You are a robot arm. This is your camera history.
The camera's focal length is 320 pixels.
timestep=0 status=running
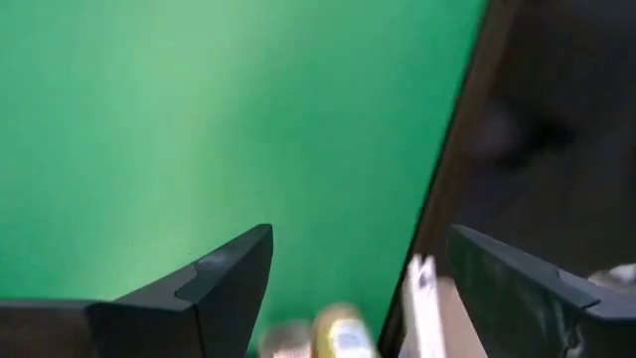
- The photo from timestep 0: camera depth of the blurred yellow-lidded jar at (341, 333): 24.1 centimeters
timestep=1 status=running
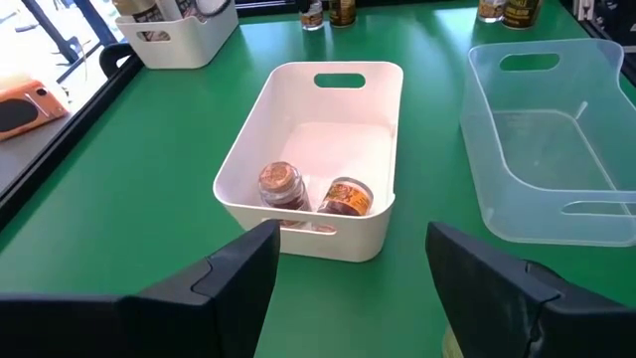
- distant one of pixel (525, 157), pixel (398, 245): Pixel (525, 157)
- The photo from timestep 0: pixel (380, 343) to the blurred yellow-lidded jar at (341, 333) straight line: 8.0 centimeters
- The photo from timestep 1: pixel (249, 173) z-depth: 29.1 centimeters
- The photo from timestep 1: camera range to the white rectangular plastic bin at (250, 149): 29.4 centimeters
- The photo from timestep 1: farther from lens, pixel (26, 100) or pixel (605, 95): Pixel (26, 100)
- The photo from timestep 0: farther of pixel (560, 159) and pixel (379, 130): Pixel (560, 159)
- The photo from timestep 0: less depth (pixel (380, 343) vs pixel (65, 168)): Pixel (65, 168)
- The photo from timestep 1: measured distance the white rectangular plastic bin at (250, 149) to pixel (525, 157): 28.2 centimeters
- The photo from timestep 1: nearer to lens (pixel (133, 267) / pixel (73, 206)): Pixel (133, 267)
